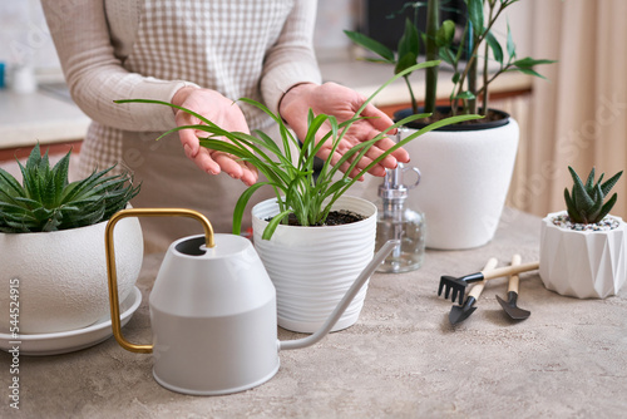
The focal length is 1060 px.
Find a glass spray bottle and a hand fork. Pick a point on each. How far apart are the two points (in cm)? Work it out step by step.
Glass spray bottle: at (399, 223), depth ~ 151.6 cm
Hand fork: at (477, 277), depth ~ 142.0 cm
Difference in the image plane ~ 12.0 cm
Depth difference = 151.6 - 142.0 = 9.6 cm
Total distance = sqrt(difference in the image plane**2 + depth difference**2) = sqrt(12.0**2 + 9.6**2) = 15.4 cm
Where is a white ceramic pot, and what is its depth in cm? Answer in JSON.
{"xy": [316, 265], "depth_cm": 126.1}
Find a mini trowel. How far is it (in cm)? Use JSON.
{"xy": [470, 297], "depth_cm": 136.0}
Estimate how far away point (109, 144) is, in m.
1.789
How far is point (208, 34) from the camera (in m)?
1.722
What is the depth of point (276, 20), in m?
1.786
